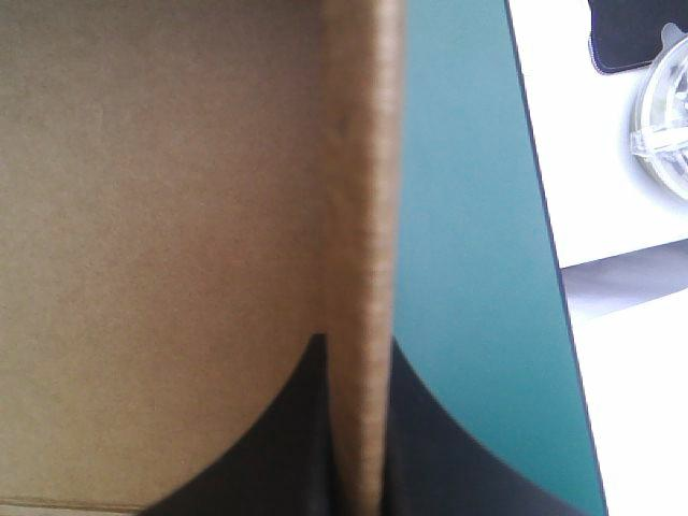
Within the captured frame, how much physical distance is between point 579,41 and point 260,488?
470 mm

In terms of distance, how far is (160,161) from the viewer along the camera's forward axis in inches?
5.80

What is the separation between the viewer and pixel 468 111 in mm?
236

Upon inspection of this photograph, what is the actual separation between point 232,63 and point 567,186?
1.190ft

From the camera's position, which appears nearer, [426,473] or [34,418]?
[426,473]

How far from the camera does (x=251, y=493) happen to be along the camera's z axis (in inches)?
2.46

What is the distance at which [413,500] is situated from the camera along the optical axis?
6.2 cm

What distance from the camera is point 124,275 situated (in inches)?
6.03

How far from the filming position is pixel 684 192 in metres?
0.441

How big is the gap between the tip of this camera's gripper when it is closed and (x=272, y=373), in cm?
4.5

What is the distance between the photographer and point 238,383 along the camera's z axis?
0.160 meters

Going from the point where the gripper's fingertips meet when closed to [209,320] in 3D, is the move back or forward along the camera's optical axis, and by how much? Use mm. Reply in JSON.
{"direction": "forward", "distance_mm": 34}

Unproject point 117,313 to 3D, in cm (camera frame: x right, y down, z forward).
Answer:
(-6.5, 2.3, 15.5)

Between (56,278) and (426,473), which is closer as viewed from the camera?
(426,473)

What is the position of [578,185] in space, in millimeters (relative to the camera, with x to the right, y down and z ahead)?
(194, -39, 439)

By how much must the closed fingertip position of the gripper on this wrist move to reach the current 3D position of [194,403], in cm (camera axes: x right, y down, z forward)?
(-4.6, 1.9, 3.8)

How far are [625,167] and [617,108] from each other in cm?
5.0

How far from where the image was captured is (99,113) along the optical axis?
0.146 meters

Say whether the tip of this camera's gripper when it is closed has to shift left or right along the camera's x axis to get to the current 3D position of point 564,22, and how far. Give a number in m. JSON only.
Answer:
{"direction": "right", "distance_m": 0.180}

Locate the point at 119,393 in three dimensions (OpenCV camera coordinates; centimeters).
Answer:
(-6.6, 4.8, 15.9)

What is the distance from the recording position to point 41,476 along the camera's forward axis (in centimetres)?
16.7

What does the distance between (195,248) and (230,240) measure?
0.034 feet

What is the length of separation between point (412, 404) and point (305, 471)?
2.5 centimetres

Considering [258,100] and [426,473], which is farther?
[258,100]
